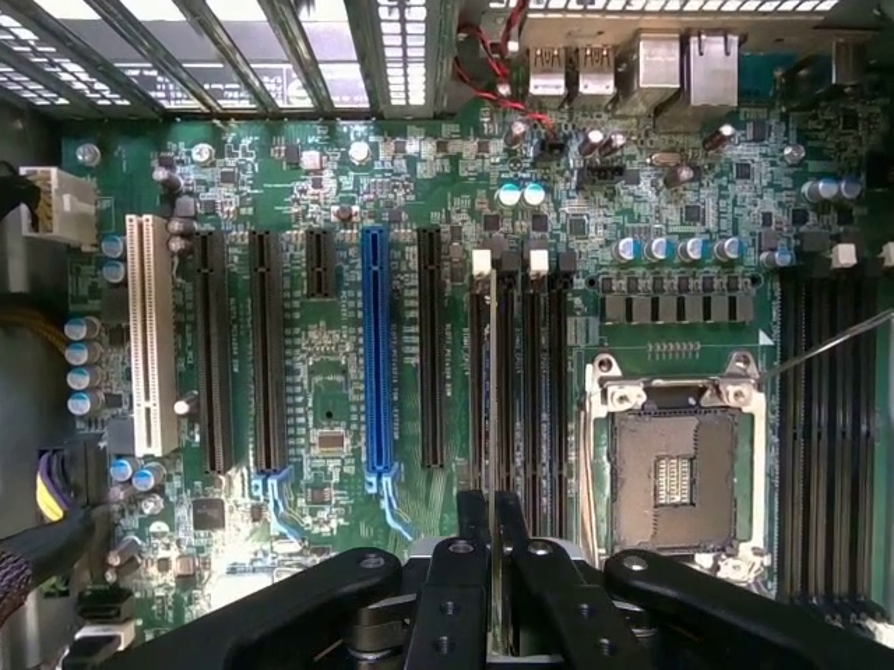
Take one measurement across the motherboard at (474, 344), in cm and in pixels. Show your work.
True size ≈ 27.2 cm
Edge pixels: (70, 374), (780, 323)
Apparent size = √((780 − 70)² + (374 − 323)²) = 712 px
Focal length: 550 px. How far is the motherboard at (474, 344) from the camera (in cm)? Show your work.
Distance from the camera = focal length × true size / apparent size = 550 × 27.2 / 712 = 21.0 cm
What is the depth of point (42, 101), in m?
0.185
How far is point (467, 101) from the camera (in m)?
0.208
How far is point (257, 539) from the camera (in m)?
0.213
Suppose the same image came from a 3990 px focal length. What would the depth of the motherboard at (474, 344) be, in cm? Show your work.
Distance from the camera = focal length × true size / apparent size = 3990 × 27.2 / 712 = 152.4 cm
